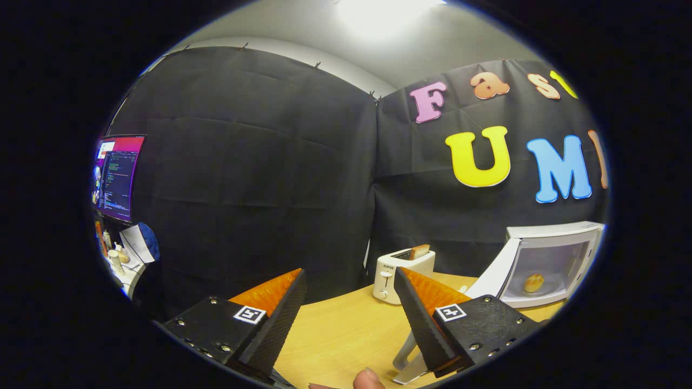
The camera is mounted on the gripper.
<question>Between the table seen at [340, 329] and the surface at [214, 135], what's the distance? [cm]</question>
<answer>I get 85.8 centimeters.</answer>
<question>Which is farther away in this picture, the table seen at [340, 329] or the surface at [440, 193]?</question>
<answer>The surface at [440, 193].</answer>
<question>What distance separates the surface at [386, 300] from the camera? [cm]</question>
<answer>Around 41.5 centimeters.</answer>
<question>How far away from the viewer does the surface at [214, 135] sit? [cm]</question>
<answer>It's 50.8 centimeters away.</answer>
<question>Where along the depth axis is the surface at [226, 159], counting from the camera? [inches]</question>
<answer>The surface at [226, 159] sits about 21.7 inches away.</answer>
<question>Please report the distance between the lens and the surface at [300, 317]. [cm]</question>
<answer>35.1 centimeters or so.</answer>
